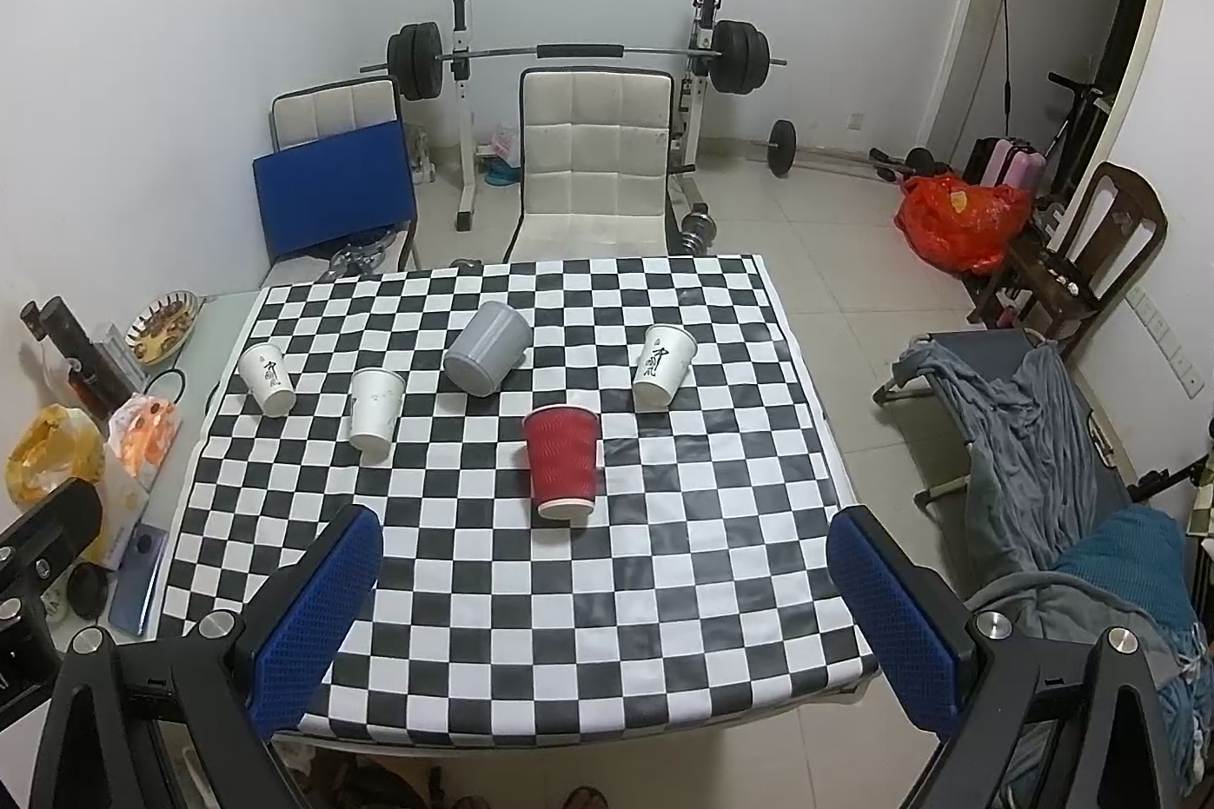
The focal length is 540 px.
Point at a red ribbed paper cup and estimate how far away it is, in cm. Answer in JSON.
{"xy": [560, 461], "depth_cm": 54.7}
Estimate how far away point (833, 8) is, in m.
2.041
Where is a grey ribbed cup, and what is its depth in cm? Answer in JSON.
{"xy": [489, 346], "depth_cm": 63.7}
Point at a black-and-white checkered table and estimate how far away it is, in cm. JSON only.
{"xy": [607, 635], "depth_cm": 48.3}
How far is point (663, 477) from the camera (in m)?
0.608
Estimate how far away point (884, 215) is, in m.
2.439
